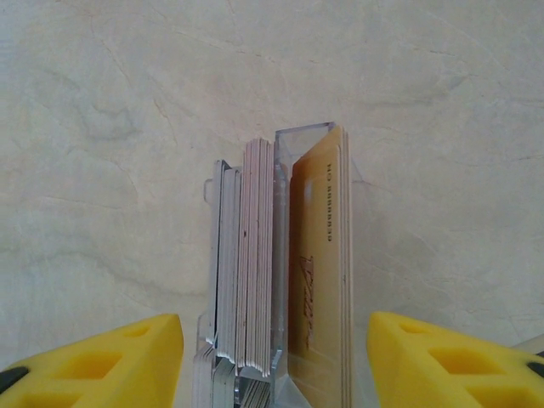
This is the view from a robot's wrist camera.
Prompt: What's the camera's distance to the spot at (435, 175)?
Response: Estimated at 0.195 m.

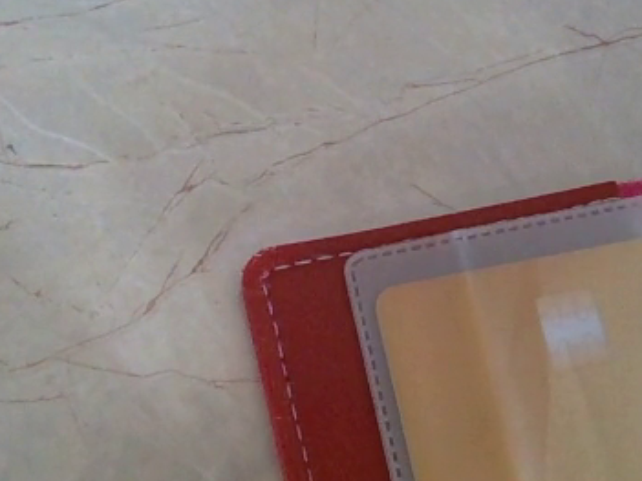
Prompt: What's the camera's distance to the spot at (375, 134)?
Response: Estimated at 0.115 m.

